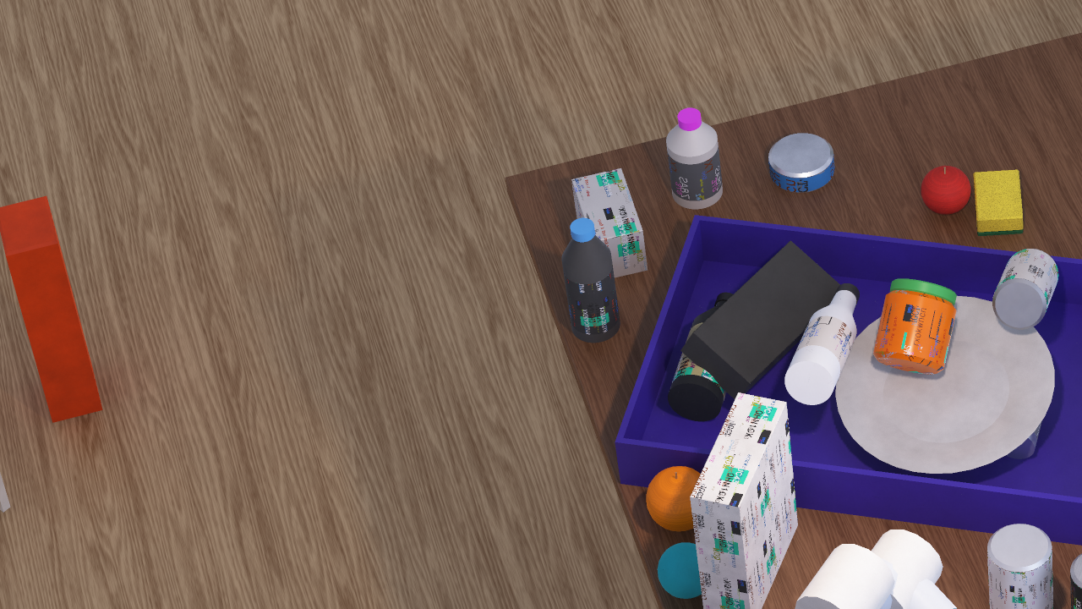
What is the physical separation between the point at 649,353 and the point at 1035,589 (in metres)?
0.608

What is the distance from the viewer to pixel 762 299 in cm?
495.6

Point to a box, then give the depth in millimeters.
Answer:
(745, 505), 4578 millimeters

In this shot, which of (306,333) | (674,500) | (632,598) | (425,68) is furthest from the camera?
(425,68)

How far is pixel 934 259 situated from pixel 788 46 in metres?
1.587

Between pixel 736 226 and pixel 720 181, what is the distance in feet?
0.476

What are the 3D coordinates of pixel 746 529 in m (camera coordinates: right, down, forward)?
(0.237, 0.258, 4.604)

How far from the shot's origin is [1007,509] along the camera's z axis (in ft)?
15.542

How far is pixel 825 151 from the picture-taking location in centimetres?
522.3

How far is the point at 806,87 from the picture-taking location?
6503 mm

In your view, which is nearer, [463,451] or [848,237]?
[848,237]

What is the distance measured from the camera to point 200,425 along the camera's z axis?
6.111 m

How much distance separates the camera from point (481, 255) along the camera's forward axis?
248.34 inches

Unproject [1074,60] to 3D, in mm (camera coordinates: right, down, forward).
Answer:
(713, -326, 5347)

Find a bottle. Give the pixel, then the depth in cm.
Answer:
[694,161], 516.4 cm

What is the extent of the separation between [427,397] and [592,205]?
1.021 meters

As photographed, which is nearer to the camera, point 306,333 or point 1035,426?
point 1035,426

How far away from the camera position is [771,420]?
4.645 meters

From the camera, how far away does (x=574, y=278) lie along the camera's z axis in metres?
4.997
